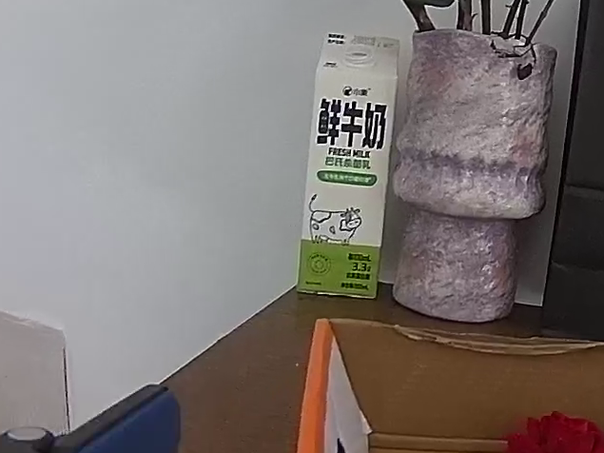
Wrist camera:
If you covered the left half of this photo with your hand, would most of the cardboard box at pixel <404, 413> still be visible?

yes

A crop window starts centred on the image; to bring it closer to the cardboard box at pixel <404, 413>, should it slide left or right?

right

